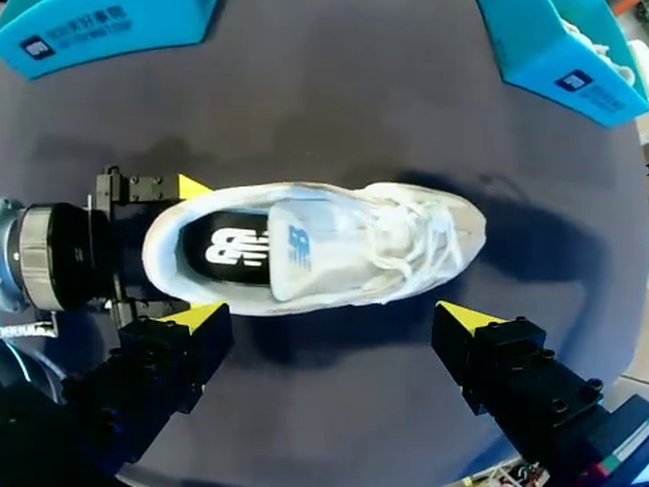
which is deeper the black insole seen at x=227, y=242 or the shoe
=> the black insole
Is the width of the tongue above 5 in?
=> no
How wide is the shoe where the fingers would close on it in inches?
=> 3.1 in
